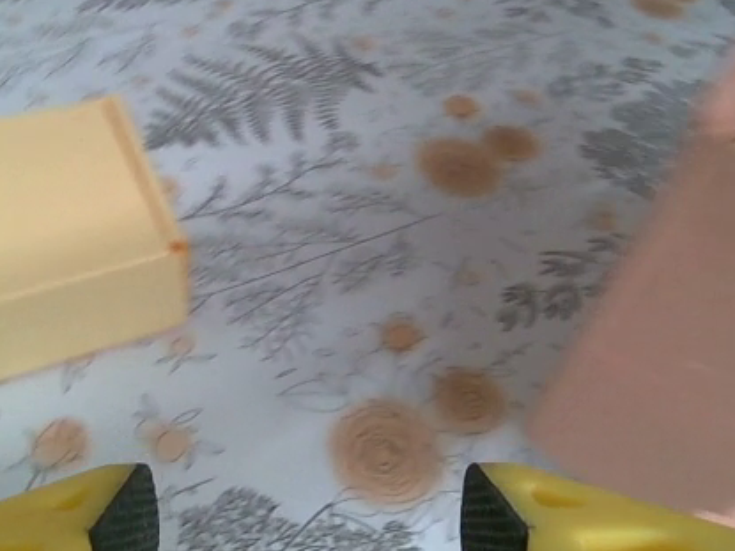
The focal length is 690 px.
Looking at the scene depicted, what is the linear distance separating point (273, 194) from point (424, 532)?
0.171m

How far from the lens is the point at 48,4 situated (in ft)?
1.349

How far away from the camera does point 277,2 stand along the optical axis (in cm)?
45.6

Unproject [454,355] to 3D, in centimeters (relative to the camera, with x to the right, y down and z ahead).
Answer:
(3.5, 3.3, 29.3)

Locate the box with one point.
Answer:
[716, 332]

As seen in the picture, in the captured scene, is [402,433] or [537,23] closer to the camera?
[402,433]

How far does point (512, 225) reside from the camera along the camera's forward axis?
0.351 meters

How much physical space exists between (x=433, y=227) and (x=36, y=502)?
27.7cm

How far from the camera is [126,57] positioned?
0.388 metres

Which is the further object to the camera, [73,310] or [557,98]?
[557,98]

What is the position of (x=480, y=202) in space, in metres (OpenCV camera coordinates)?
(0.057, -0.037, 0.358)

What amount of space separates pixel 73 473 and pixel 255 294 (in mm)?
102

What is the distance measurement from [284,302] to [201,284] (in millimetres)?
37

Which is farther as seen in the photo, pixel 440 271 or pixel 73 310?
pixel 440 271

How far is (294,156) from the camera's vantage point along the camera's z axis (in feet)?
1.168

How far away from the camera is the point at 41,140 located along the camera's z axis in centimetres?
27.2

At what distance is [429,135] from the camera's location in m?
0.388

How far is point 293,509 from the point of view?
238mm
